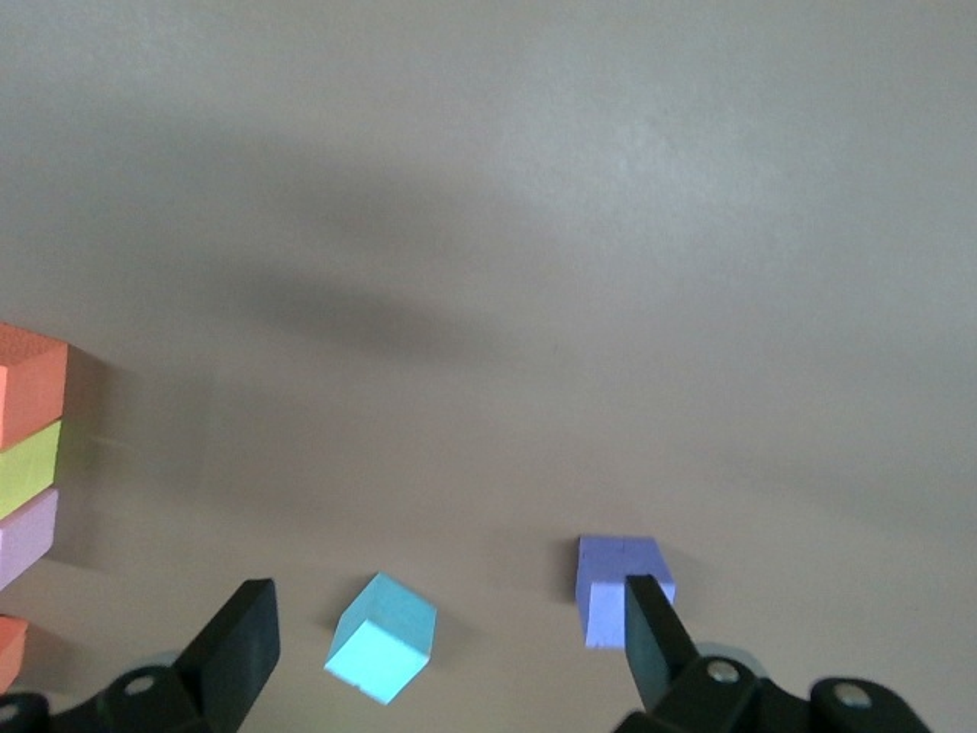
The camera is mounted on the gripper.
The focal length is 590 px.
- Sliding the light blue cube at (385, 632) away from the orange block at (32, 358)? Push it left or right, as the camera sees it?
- right
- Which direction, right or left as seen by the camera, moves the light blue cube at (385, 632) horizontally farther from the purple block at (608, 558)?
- left
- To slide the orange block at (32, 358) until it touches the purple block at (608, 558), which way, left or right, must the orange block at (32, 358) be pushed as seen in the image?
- right
